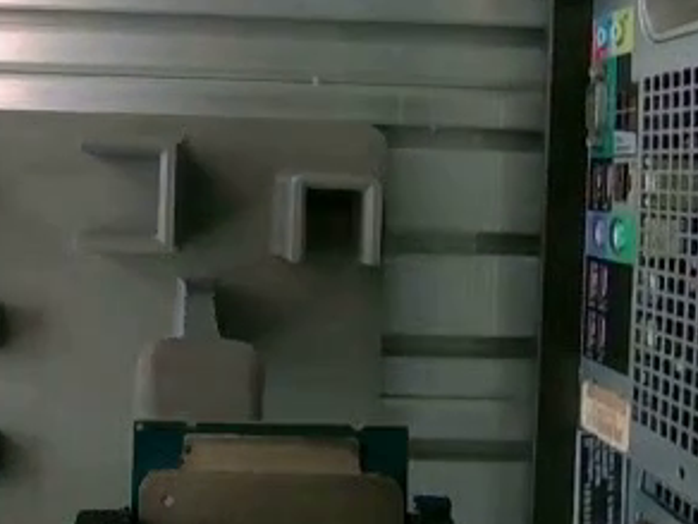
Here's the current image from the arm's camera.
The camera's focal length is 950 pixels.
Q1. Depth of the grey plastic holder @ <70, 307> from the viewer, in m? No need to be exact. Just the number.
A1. 0.35

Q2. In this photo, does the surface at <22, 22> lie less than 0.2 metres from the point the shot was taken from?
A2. No.

